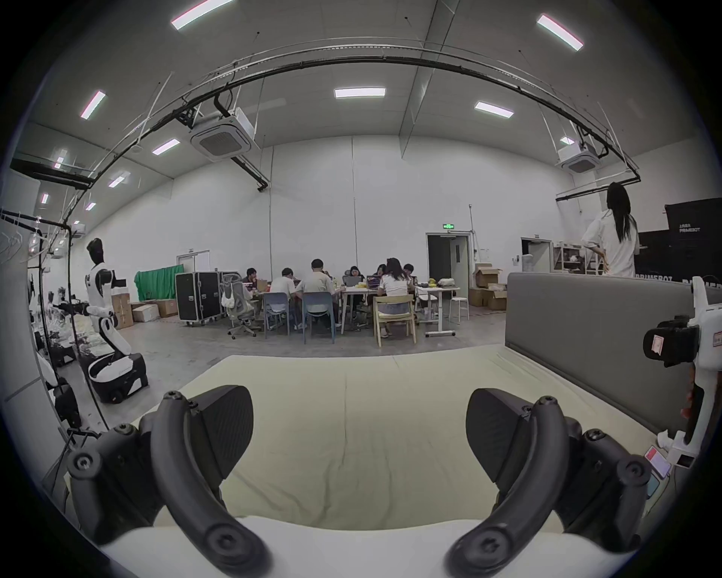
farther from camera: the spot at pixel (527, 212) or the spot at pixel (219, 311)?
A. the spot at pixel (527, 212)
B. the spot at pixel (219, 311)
A.
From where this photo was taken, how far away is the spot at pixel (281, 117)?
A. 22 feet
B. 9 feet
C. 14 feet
C.
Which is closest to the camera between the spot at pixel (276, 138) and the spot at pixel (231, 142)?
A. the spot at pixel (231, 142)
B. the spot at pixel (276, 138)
A.
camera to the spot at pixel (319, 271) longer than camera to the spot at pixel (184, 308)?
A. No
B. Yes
A.
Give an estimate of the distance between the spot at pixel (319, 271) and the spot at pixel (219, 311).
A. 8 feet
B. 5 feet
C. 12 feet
C.
